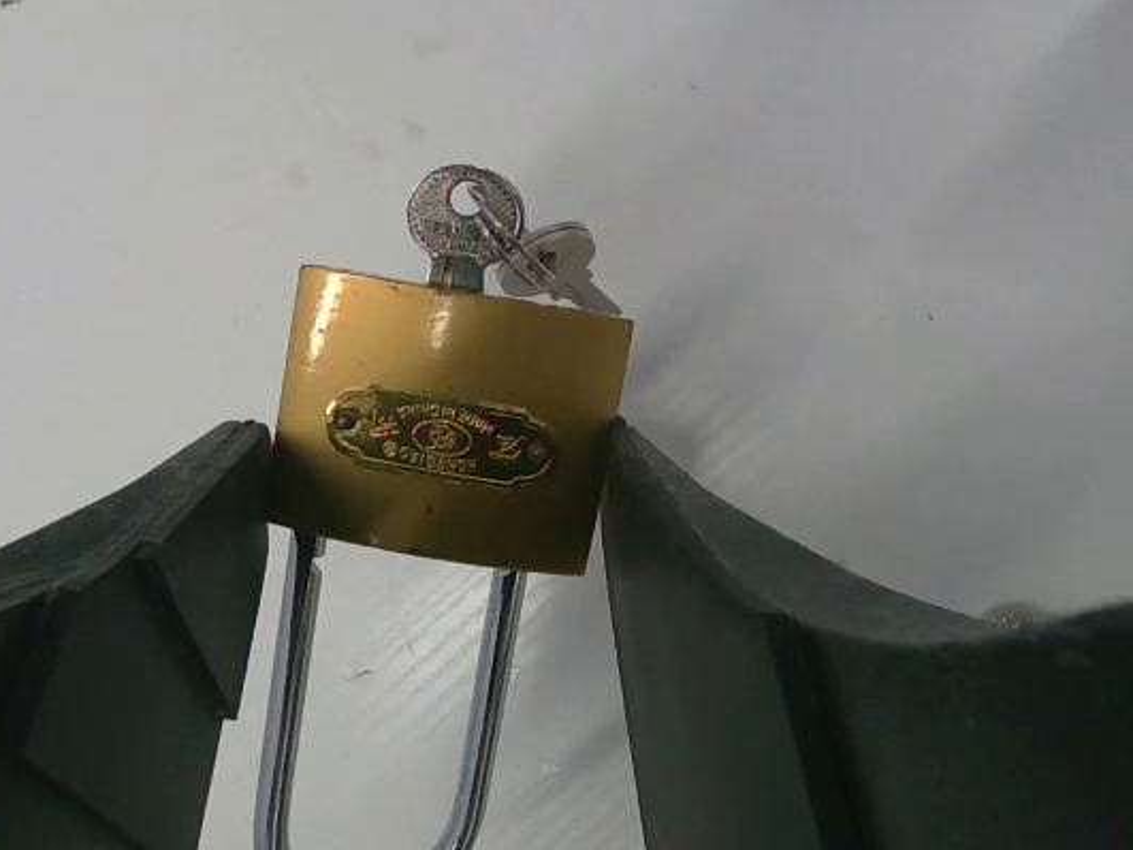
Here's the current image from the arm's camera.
[request] If objects in the photo were listed from top to bottom, which of the key at x=549, y=263 or the brass padlock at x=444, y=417 would come later?
[reply] the brass padlock
[request] A caption banner slides in from one edge of the photo. From which edge, bottom or top, must it come to cover the key at x=549, y=263 before the brass padlock?
[reply] top
